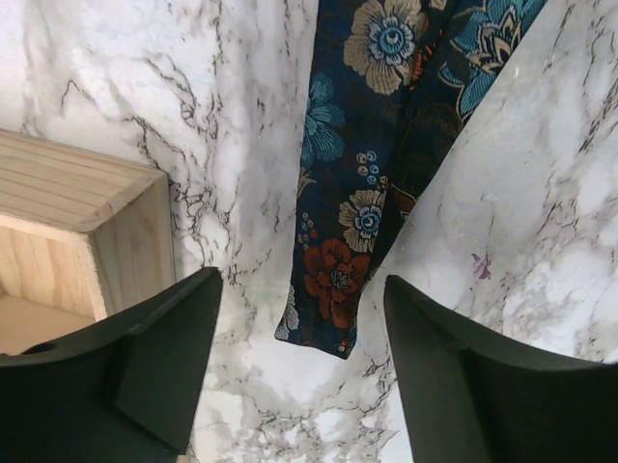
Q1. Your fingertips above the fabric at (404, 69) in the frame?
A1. no

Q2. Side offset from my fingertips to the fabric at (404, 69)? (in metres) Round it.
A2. 0.03 m to the right

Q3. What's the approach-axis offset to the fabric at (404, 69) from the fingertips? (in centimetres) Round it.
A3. around 2 cm

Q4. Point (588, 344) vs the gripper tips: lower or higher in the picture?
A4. lower

